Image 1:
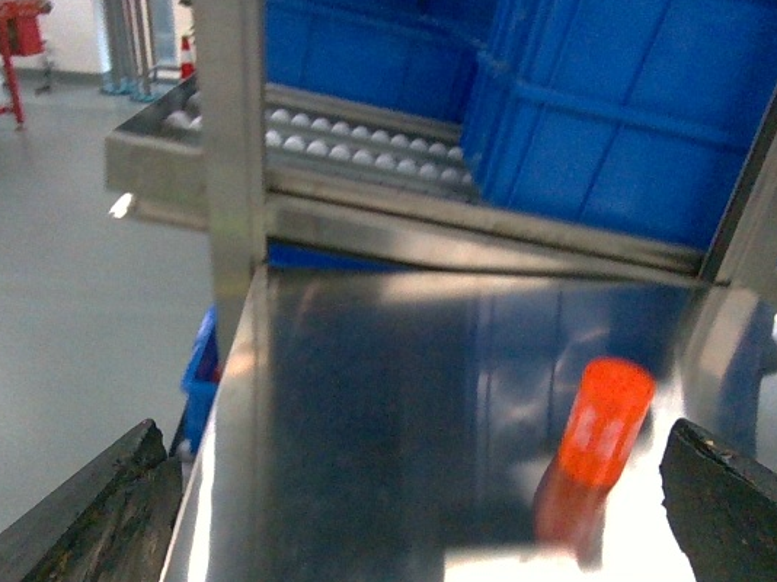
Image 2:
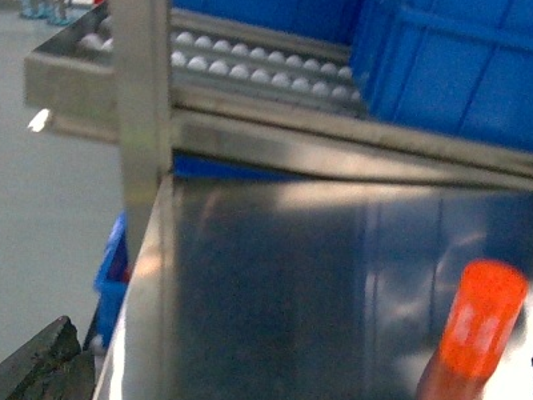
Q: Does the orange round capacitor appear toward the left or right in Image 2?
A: right
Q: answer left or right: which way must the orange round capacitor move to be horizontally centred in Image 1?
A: left
